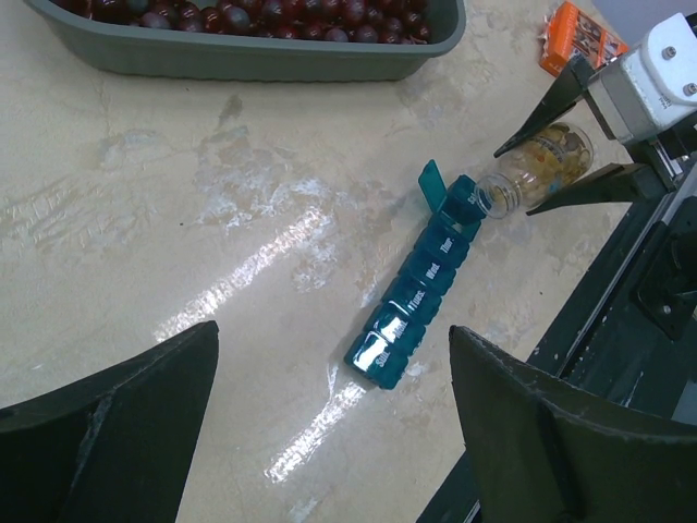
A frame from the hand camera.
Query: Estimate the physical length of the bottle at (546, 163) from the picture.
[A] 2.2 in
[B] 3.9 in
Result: B
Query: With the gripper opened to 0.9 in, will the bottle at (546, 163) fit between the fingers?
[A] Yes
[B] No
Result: B
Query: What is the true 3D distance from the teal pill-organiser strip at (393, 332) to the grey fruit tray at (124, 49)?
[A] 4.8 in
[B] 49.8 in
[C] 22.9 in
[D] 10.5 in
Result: D
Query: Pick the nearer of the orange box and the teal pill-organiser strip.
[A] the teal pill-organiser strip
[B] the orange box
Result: A
